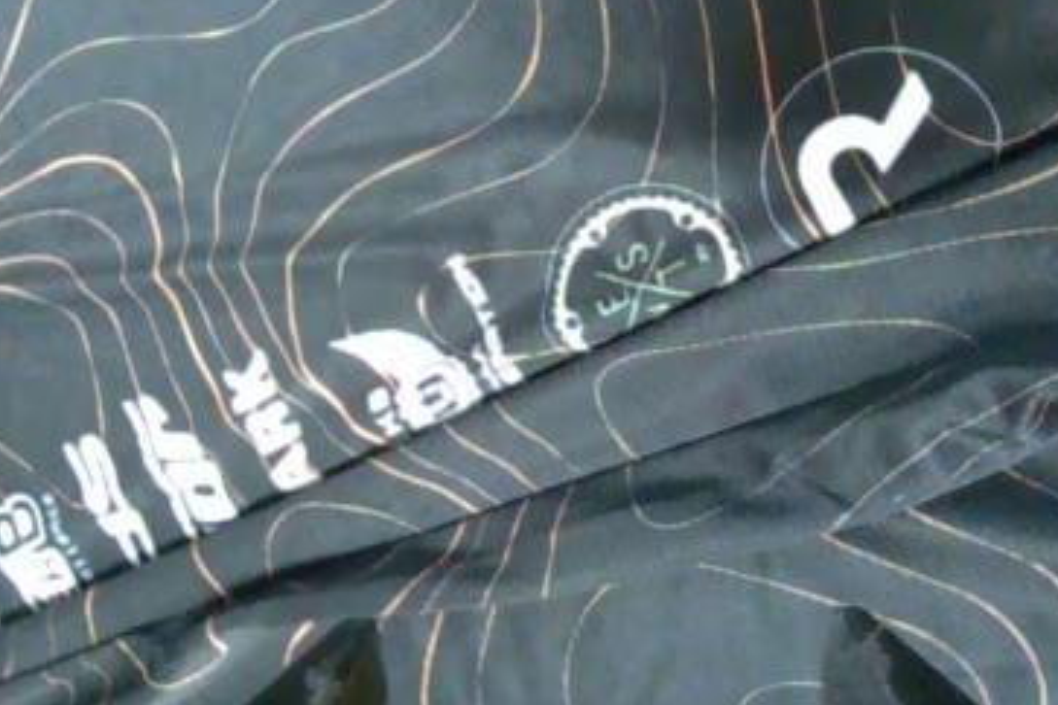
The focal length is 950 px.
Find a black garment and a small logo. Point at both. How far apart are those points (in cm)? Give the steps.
Black garment: at (569, 246), depth ≈ 20.1 cm
Small logo: at (426, 391), depth ≈ 21.4 cm
Gap across the image ≈ 4.5 cm
Depth gap = 21.4 − 20.1 = 1.3 cm
Straight-line distance = √(gap across the image² + depth gap²) = √(4.5² + 1.3²) = 4.7 cm
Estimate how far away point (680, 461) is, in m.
0.200
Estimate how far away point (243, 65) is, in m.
0.216
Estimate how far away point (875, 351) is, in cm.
18.7
